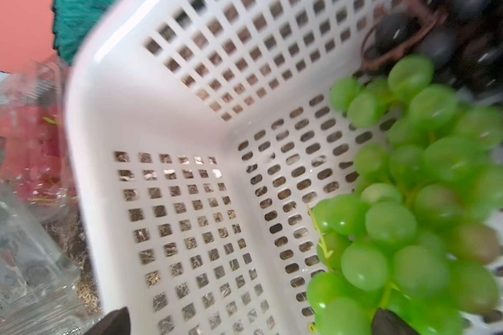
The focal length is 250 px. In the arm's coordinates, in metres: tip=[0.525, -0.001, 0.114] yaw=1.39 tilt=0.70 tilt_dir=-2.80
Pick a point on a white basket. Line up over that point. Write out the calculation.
White basket: pixel (174, 162)
Where the gripper would land: (296, 276)
Error right in the image ~ -0.063 m
Error up in the image ~ 0.069 m
Image right, in the arm's axes = (cos(yaw), sin(yaw)) = (cos(1.39), sin(1.39)) = (0.180, 0.984)
Image up, in the arm's axes = (-sin(yaw), cos(yaw)) = (-0.984, 0.180)
Move = error right * image right + error up * image up = -0.063 * (0.180, 0.984) + 0.069 * (-0.984, 0.180) = (-0.079, -0.050) m
Goal = tip + move = (0.525, -0.001) + (-0.079, -0.050) = (0.446, -0.051) m
Distance to move = sqrt((-0.079)**2 + (-0.050)**2) = 0.093 m
Already lined up (within 0.02 m)? 0.093 >= 0.02, so no
